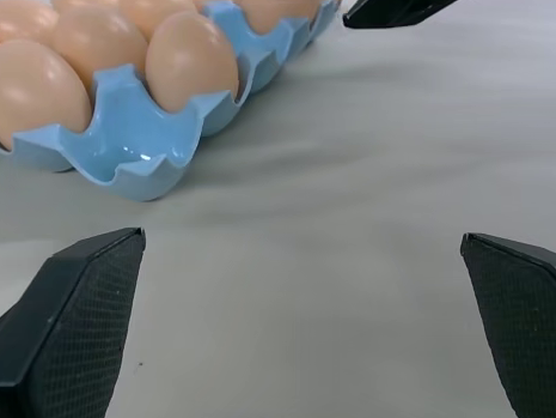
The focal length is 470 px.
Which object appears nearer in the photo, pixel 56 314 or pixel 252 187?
pixel 56 314

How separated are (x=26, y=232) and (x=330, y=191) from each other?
127mm

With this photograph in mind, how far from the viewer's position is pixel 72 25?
190mm

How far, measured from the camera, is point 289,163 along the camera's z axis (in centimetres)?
22.1

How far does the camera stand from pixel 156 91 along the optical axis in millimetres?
201

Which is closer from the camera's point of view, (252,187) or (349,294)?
(349,294)

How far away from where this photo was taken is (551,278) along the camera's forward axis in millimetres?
73

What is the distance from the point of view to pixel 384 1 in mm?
205

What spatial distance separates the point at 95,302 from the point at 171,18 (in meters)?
0.160

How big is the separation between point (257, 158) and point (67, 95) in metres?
0.086

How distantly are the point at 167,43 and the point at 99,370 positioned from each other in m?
0.155

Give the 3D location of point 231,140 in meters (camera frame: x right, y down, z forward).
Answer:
(-0.023, -0.034, 0.235)

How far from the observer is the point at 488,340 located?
9.2 centimetres

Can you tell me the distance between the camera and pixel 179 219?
0.631ft

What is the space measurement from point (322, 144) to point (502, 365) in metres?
0.160

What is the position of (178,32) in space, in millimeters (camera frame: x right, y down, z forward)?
(-41, -73, 197)

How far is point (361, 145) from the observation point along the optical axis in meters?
0.232

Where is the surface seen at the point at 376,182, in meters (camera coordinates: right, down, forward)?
(0.043, -0.011, 0.208)

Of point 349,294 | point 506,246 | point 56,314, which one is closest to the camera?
point 56,314

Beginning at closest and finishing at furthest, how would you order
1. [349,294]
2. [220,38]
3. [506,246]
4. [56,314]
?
[56,314] → [506,246] → [349,294] → [220,38]

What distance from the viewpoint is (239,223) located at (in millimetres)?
189

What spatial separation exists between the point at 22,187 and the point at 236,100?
0.106m

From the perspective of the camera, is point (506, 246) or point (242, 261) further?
point (242, 261)
